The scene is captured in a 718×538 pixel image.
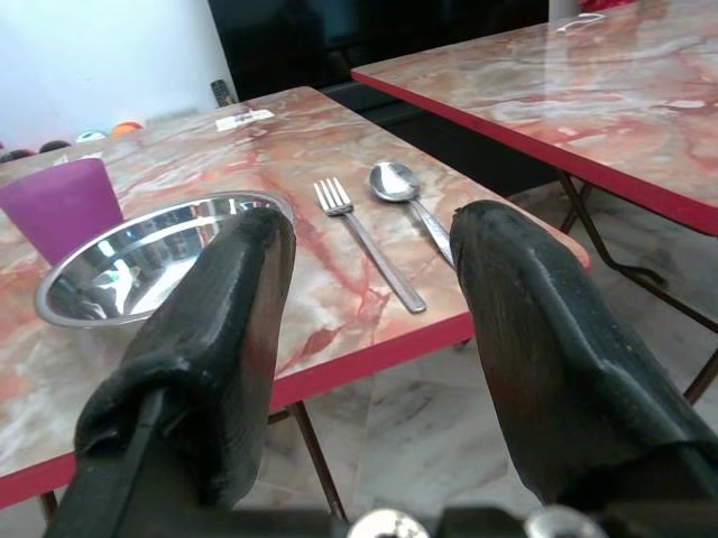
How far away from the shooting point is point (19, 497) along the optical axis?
0.22m

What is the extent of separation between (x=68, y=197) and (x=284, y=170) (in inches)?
9.24

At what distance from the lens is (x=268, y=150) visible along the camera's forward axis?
0.60 metres

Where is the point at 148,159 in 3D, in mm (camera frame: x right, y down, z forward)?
(-320, -159, 695)

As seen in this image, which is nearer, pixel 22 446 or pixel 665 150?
pixel 22 446

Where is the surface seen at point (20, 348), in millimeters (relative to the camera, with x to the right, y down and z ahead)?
(-199, 51, 268)

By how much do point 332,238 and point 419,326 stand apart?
119mm

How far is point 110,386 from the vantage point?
0.06 metres

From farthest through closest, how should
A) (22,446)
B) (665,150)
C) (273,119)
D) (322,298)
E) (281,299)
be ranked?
(273,119) > (665,150) > (322,298) > (22,446) > (281,299)

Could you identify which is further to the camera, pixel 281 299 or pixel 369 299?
pixel 369 299

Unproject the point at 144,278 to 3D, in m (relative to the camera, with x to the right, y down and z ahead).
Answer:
(-0.138, 0.010, 0.293)

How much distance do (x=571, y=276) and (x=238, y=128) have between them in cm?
77.8

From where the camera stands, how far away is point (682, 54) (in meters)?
0.59

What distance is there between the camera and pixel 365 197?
387 mm

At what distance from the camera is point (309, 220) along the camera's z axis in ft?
1.21

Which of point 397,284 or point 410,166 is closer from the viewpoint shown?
point 397,284

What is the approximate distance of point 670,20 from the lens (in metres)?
0.81

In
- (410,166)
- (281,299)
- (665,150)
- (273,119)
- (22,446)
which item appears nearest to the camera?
(281,299)

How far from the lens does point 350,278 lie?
28.5 cm

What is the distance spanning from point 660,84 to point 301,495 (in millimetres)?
998

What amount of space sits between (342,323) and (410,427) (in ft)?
3.15

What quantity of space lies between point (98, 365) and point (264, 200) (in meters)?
0.14

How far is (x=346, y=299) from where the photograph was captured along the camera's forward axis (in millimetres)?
267
